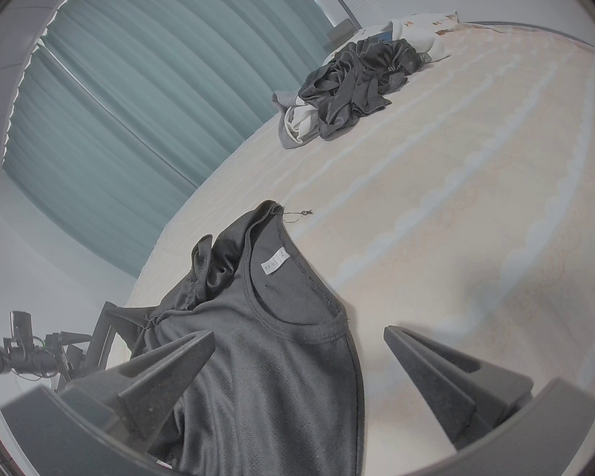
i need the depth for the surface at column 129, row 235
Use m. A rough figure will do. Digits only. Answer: 1.58
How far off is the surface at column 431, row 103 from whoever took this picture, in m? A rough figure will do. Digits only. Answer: 0.19
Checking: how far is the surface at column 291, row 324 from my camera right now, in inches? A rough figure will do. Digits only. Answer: 5
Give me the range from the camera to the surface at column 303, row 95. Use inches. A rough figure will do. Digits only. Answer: 11
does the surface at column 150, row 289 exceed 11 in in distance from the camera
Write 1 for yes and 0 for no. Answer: 1
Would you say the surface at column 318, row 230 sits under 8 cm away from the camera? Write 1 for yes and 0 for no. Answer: 0
